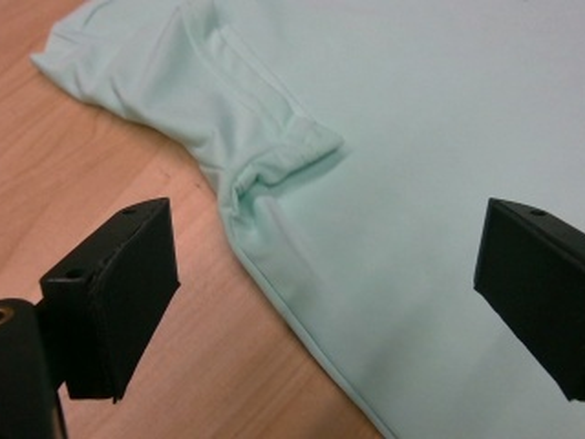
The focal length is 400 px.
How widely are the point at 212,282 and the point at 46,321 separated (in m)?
0.078

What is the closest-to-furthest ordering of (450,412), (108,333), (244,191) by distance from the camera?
(108,333) < (450,412) < (244,191)

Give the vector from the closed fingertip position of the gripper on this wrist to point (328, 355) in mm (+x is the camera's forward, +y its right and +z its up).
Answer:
(20, 1, -43)

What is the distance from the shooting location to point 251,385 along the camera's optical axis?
0.421 ft

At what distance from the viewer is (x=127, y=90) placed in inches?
7.38

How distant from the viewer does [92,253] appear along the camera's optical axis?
0.245 ft

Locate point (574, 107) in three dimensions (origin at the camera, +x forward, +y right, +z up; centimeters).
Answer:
(17.7, 12.7, 5.1)

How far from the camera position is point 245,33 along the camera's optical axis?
206 mm

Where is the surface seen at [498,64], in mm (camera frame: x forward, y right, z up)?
(191, 100, 75)

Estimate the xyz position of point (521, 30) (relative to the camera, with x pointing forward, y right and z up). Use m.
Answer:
(0.201, 0.118, 0.097)

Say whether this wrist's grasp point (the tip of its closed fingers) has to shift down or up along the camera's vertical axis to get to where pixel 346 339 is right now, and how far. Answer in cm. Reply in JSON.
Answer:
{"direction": "down", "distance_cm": 3.8}

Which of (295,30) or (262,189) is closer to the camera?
(262,189)

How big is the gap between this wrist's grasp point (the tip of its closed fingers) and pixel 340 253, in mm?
39

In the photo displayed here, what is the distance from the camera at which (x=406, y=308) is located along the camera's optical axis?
13.8 centimetres

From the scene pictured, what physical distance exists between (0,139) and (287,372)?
164 millimetres

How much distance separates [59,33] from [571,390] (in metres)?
0.252

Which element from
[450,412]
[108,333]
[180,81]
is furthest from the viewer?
[180,81]

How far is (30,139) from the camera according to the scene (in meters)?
0.179

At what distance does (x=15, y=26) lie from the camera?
216mm

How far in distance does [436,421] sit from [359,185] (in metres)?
0.088

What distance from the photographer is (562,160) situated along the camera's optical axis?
16.4 cm

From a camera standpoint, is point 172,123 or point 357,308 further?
point 172,123

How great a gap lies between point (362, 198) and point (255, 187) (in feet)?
0.144

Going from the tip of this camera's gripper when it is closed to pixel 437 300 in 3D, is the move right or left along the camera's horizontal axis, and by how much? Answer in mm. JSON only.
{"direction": "right", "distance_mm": 41}

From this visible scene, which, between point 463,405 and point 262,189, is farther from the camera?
point 262,189

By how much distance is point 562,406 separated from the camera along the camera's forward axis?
0.122 metres

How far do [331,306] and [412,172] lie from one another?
0.066 m
